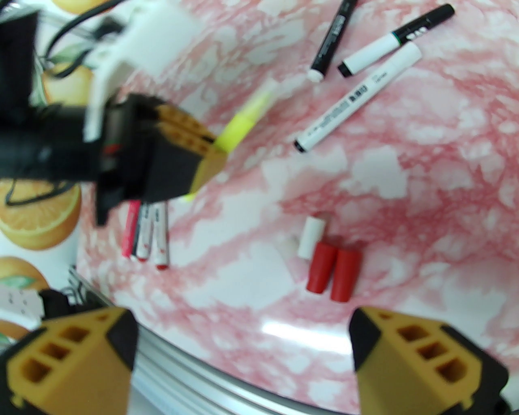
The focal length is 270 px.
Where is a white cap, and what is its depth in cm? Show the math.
Position in the image: (311, 236)
Opposite edges: (304, 259), (317, 217)
Span in pixels = √((317 − 304)² + (259 − 217)²) = 44 px
Real span ≈ 3.3 cm
Depth = focal length × real span ÷ span in pixels = 270 × 3.3 ÷ 44 = 20.2 cm
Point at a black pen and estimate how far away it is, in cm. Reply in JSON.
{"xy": [330, 38], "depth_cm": 21.4}
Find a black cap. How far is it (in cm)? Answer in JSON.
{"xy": [388, 43], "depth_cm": 17.6}
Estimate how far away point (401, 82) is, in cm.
17.9
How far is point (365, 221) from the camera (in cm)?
18.4
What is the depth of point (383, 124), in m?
0.186
